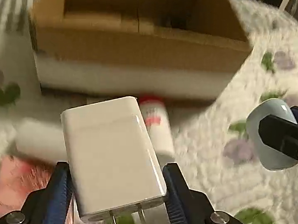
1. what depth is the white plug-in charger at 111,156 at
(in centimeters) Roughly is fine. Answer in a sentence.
From where the picture was taken, the white plug-in charger at 111,156 is about 11 cm away.
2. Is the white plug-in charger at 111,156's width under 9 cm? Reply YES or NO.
YES
